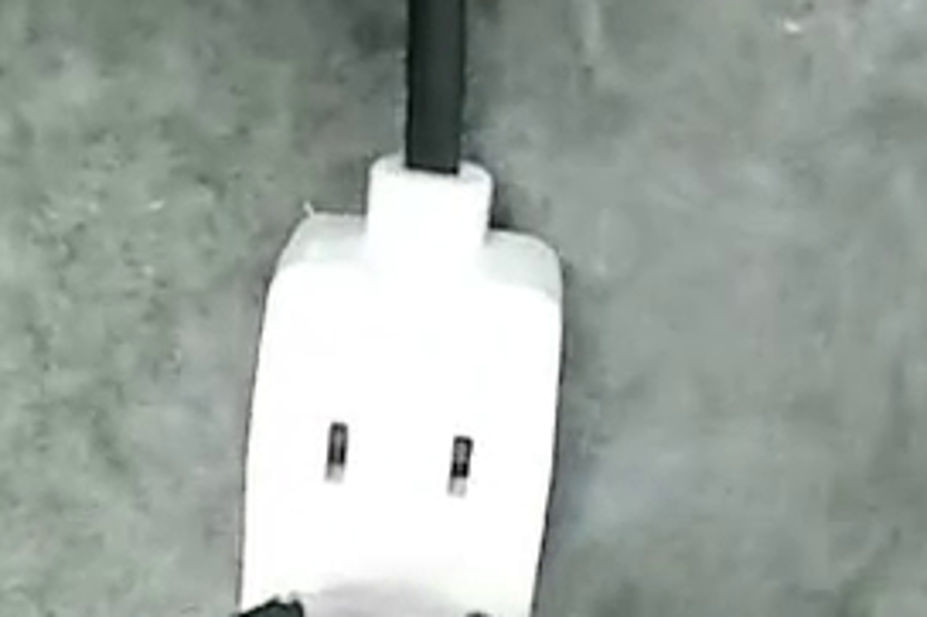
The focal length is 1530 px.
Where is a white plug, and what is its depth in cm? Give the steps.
Location: (403, 414)
Opposite edges: (245, 483), (547, 508)
Span in pixels = sqrt((547 - 245)^2 + (508 - 483)^2) = 303 px
Actual span: about 2.9 cm
Depth = focal length * actual span / span in pixels = 1530 * 2.9 / 303 = 14.6 cm
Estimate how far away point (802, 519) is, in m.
0.175
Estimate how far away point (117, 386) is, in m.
0.163
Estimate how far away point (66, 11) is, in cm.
14.5
